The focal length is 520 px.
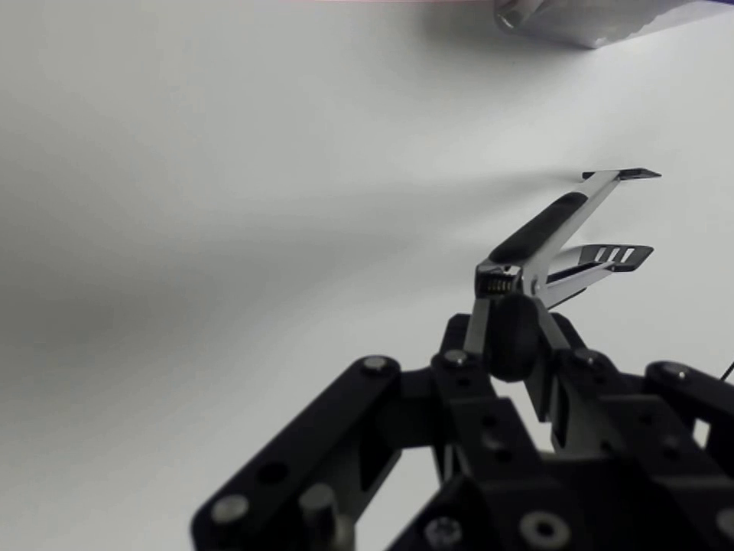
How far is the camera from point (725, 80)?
399 mm

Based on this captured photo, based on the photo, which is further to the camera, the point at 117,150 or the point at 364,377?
the point at 117,150

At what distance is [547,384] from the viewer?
0.14m

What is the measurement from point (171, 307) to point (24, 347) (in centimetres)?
12.0

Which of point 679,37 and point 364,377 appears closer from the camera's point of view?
point 364,377

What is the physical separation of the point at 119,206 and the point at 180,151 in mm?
63

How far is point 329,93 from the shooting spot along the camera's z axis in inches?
15.53

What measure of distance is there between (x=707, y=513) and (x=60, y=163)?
44.5 cm

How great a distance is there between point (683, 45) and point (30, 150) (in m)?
0.50

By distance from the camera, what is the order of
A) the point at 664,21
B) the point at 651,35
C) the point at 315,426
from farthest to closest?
1. the point at 651,35
2. the point at 664,21
3. the point at 315,426

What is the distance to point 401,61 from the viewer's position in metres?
0.39

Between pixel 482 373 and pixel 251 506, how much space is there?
6.0 cm

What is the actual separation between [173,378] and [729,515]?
0.44 meters

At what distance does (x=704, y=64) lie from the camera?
39.6 cm

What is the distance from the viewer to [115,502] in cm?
48.1

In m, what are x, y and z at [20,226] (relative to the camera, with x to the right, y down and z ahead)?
(-0.259, -0.036, 0.413)

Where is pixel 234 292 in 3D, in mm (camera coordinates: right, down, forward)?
(-106, 14, 433)

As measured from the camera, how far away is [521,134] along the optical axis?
40.5cm

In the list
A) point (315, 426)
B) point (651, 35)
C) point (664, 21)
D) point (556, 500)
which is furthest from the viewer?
point (651, 35)

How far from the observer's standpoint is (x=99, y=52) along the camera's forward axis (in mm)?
384

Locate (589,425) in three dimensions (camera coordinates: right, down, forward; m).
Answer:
(0.046, 0.031, 0.105)

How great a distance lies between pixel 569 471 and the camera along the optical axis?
3.52 inches

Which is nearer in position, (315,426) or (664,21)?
(315,426)
